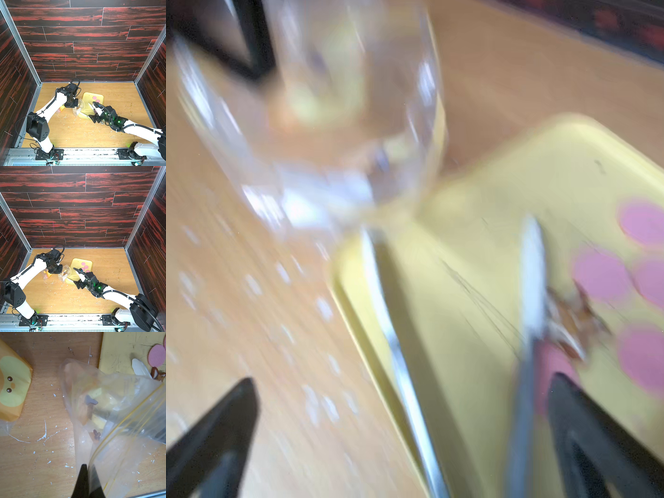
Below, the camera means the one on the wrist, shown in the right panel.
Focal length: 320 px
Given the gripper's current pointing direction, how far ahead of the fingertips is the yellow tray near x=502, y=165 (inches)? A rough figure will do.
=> 9 inches
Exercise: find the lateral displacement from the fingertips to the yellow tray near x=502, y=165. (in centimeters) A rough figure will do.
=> 10 centimeters to the right
